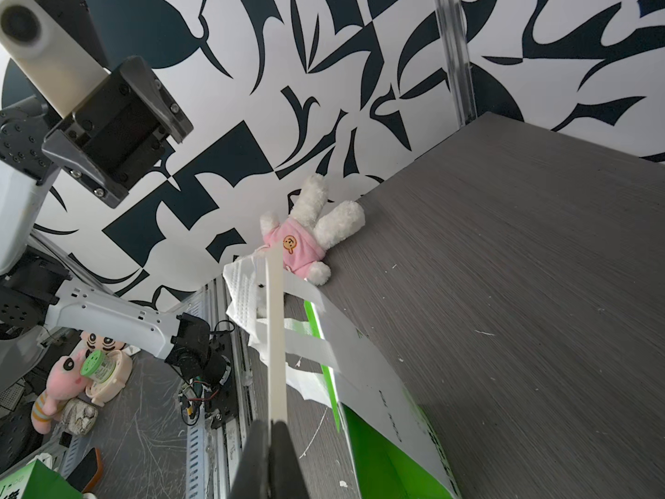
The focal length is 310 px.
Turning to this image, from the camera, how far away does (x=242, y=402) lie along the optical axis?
1.806 ft

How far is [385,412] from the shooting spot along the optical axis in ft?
0.857

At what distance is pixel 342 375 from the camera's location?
0.224 metres

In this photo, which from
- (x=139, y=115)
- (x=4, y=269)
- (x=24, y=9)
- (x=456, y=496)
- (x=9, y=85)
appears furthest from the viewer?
(x=9, y=85)

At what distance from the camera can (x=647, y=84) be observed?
521mm

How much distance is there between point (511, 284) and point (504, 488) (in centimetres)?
25.0

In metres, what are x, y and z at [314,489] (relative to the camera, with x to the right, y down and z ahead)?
(-0.028, 0.306, 0.419)

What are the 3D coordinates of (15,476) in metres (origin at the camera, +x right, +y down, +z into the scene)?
(-0.493, 0.331, 0.393)

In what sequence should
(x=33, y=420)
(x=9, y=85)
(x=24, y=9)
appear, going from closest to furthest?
(x=24, y=9), (x=9, y=85), (x=33, y=420)

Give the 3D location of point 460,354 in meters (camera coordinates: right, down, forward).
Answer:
(0.171, 0.138, 0.468)

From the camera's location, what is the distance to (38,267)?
390mm

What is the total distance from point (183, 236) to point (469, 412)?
2.258ft

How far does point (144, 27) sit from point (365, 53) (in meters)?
0.449

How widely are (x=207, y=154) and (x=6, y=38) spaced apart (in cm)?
53.1

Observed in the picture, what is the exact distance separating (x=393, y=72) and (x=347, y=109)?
123 millimetres

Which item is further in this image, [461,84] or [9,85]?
[461,84]

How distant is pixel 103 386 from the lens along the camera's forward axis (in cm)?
68.7

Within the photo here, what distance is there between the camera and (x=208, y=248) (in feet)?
2.627

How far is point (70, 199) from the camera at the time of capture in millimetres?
613

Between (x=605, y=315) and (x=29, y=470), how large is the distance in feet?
2.703

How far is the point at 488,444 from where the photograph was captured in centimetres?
39.0

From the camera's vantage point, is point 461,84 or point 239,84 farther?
point 461,84

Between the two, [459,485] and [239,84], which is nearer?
[459,485]
